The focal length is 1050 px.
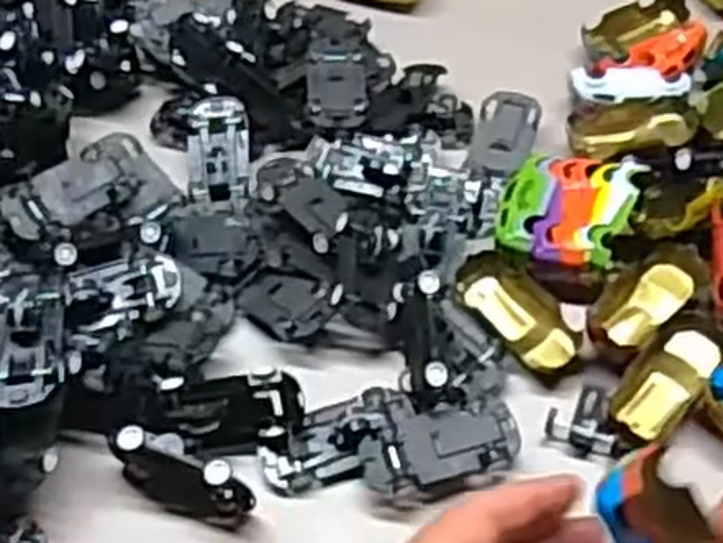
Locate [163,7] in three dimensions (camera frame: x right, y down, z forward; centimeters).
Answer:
(-11.5, -15.4, 60.0)

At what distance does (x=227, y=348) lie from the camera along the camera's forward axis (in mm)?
487

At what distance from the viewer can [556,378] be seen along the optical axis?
467 millimetres

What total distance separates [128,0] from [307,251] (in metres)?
0.23

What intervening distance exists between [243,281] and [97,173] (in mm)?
95

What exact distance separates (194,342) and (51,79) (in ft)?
0.59

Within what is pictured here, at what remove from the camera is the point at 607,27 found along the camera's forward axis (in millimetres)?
581

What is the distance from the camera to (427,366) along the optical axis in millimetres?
440

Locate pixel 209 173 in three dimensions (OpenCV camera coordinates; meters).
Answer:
(-0.076, -0.050, 0.524)

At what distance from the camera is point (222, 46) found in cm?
55.8

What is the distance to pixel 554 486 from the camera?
366 millimetres

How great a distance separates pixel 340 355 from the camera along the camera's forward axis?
48.4cm

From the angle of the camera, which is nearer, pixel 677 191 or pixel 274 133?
pixel 677 191

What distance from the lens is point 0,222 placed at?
51.0 centimetres

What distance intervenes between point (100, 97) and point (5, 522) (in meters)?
0.24

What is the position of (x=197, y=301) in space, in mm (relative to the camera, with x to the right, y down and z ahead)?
(-75, 12, 489)

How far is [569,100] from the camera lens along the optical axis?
0.55 m

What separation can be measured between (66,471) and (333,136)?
0.20 m

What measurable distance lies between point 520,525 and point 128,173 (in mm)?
275
